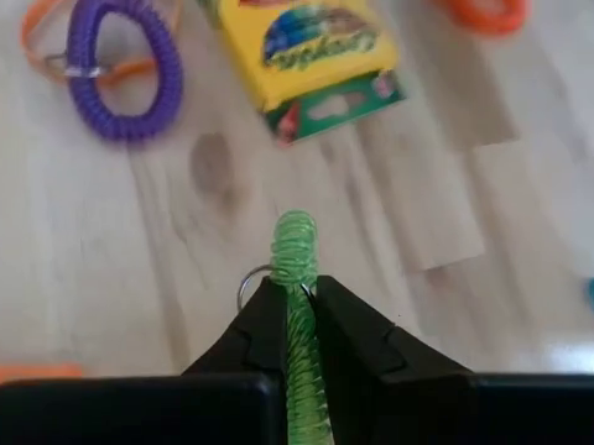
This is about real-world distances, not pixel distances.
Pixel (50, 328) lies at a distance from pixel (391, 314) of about 13 cm.
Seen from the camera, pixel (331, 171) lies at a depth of 17 cm.
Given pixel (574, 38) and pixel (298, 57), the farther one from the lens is pixel (574, 38).
